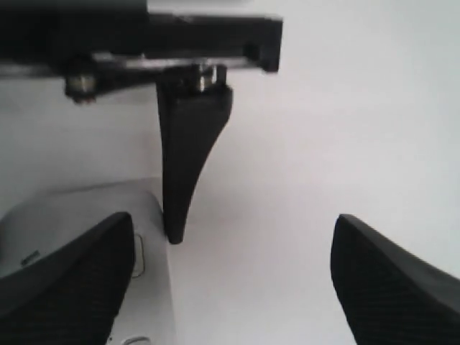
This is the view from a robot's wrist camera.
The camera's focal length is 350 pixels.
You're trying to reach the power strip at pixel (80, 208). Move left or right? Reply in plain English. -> To center on the power strip at pixel (80, 208), the arm must translate left.
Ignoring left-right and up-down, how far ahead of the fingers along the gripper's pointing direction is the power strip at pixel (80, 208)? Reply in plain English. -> The forward offset of the power strip at pixel (80, 208) from the gripper's fingertips along the approach axis is 4.7 cm.
